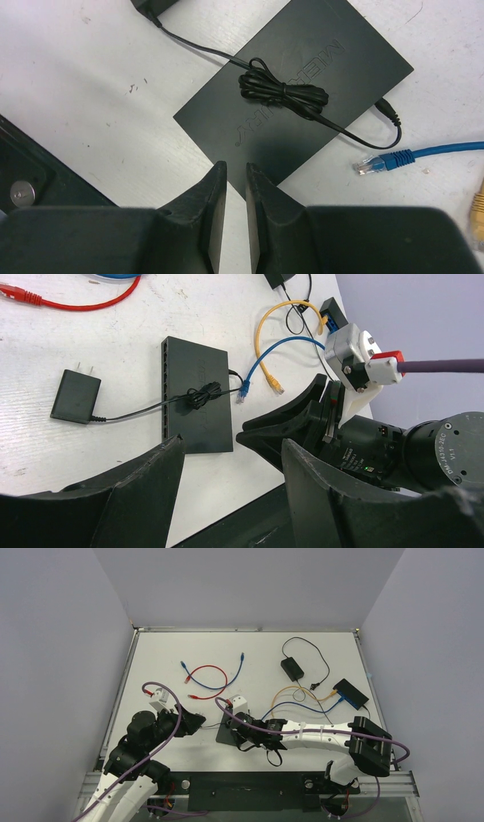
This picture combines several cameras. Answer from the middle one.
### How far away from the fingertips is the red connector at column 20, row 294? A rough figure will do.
about 28 cm

